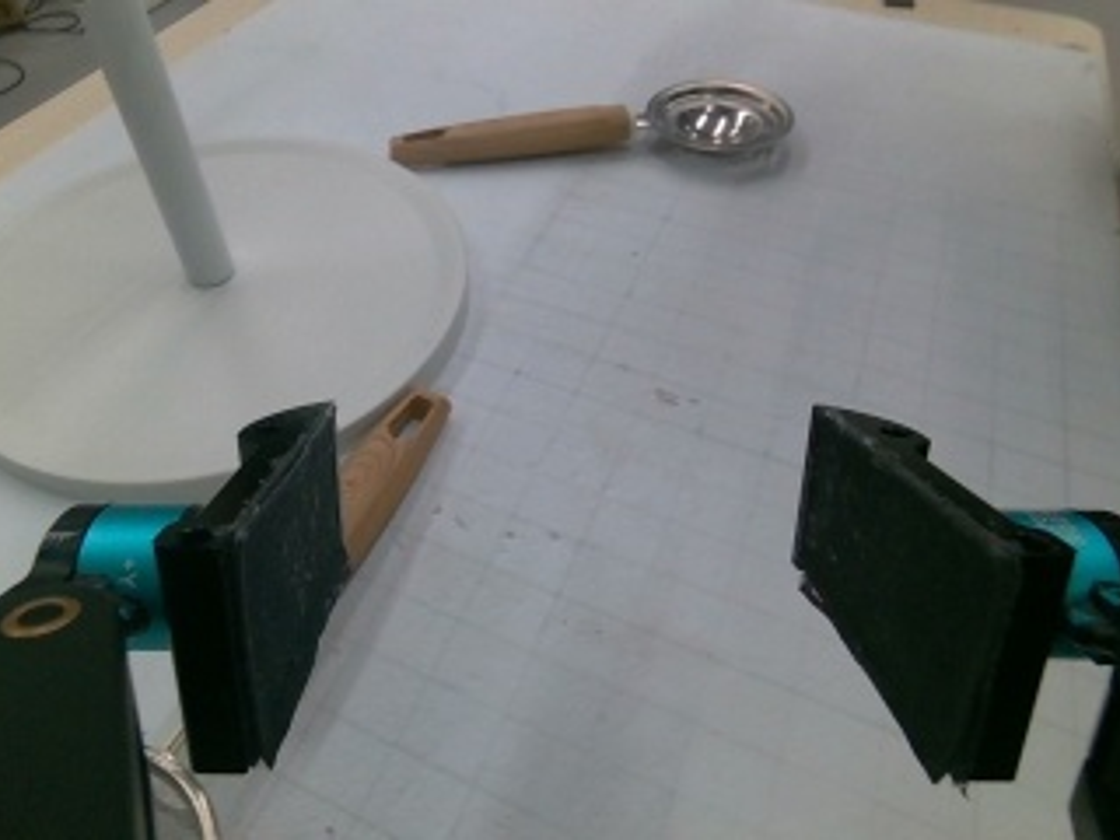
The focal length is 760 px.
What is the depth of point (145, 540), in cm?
7.8
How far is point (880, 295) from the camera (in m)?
0.32
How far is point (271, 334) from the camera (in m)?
0.29
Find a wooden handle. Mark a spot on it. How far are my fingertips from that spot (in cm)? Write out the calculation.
Where the fingertips would meet: at (562, 469), depth ≈ 11.4 cm
Wooden handle: at (572, 131), depth ≈ 37.0 cm
Ahead = object depth − fingertip depth = 37.0 − 11.4 = 25.6 cm
Right of the fingertips ≈ 2.7 cm
Down from the fingertips ≈ -14.8 cm
Distance = √(ahead² + right² + down²) = √(25.6² + 2.7² + (-14.8)²) = 29.7 cm
